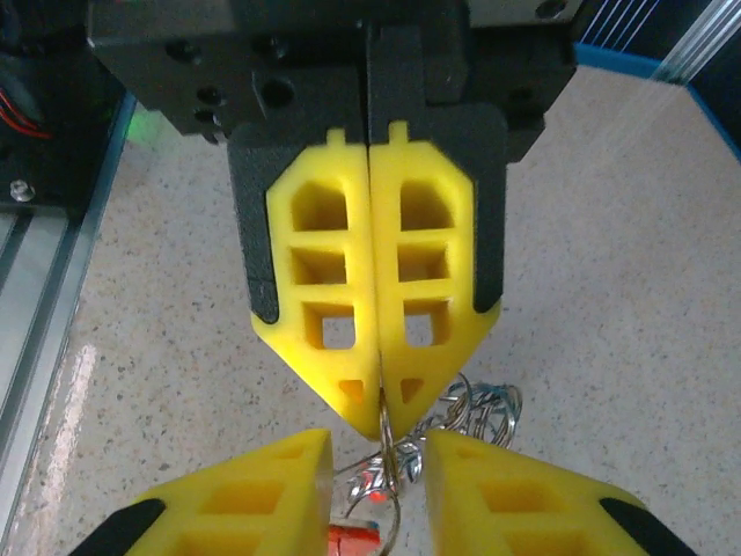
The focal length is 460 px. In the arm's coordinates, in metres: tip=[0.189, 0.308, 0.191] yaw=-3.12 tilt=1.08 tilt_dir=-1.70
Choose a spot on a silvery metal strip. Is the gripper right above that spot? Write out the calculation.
Silvery metal strip: at (44, 346)
Spot straight below the gripper: (378, 451)
Offset right in the image ≈ -0.147 m
Offset up in the image ≈ 0.091 m
Image right, in the arm's axes = (cos(yaw), sin(yaw)) = (cos(-3.12), sin(-3.12)) = (-1.000, -0.022)
Image up, in the arm's axes = (-sin(yaw), cos(yaw)) = (0.022, -1.000)
Move = offset right · image right + offset up · image up = -0.147 · (-1.000, -0.022) + 0.091 · (0.022, -1.000) = (0.149, -0.088) m
Target = tip + move = (0.189, 0.308) + (0.149, -0.088) = (0.338, 0.220) m
Distance to move = √(0.149² + (-0.088)²) = 0.173 m
Lined up (within 0.02 m)? 0.173 ≥ 0.02, so no
